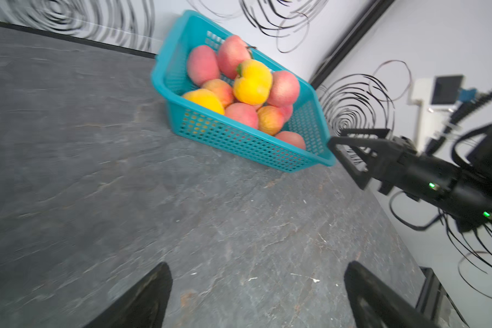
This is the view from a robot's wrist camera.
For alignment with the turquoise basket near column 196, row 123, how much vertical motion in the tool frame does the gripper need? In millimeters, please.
up: 11

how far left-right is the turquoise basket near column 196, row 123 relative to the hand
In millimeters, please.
left: 99

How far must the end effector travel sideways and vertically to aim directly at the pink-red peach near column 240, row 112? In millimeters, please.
left: 33; up: 15

